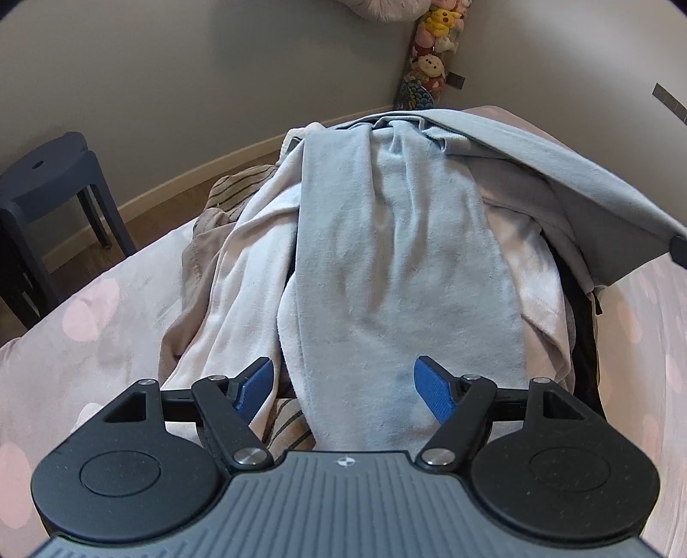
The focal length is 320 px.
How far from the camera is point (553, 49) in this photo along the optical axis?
1.138m

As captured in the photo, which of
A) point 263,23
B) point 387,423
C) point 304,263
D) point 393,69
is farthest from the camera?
point 393,69

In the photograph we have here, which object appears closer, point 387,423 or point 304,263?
point 387,423

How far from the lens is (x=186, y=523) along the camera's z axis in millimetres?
38

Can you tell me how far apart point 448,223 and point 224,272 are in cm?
15.8

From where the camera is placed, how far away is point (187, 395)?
9.0cm

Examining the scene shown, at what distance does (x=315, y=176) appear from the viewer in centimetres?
21.6

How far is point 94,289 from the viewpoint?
24.5 cm

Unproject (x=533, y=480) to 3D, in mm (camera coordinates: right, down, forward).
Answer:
(38, 39, 47)

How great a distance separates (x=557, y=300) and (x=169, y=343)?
269mm

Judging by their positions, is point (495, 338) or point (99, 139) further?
point (99, 139)

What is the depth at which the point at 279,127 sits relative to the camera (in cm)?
129.5

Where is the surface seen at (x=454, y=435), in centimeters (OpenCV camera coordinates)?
(2.6, 3.6, 6.8)

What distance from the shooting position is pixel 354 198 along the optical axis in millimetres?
199

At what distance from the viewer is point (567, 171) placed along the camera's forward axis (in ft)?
0.536

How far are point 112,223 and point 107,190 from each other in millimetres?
82

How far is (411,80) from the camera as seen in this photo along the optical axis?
5.461 ft

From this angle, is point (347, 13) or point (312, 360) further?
point (347, 13)

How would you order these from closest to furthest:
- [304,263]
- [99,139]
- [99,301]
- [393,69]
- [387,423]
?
[387,423] → [304,263] → [99,301] → [99,139] → [393,69]

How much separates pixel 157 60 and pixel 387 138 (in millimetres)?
946

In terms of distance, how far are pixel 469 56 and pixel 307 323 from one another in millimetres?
2116

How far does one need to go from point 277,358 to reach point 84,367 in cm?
18.2

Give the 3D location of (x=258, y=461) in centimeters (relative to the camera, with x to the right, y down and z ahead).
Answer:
(-1.9, 3.8, 5.9)
